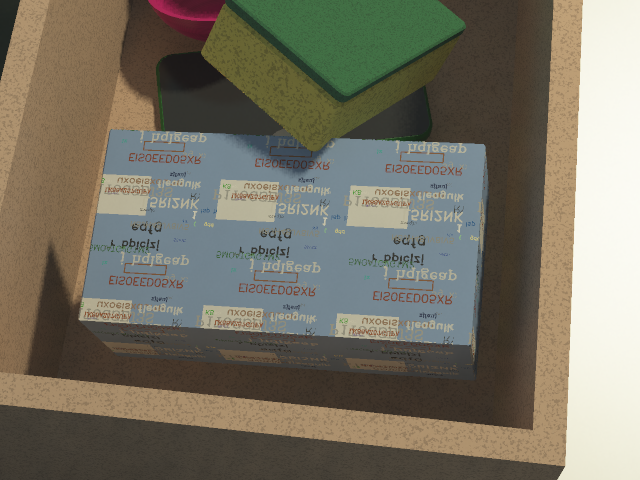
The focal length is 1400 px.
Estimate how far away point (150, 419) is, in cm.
56.2
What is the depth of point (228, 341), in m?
0.638
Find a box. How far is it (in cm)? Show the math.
Pixel: (290, 252)
Opposite edges: (276, 366), (292, 136)
Span in pixels = √((292 − 276)² + (366 − 136)²) = 231 px
Real span ≈ 11.1 cm
Distance = focal length × real span / span in pixels = 1400 × 11.1 / 231 = 67.3 cm
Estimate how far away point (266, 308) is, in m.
0.619
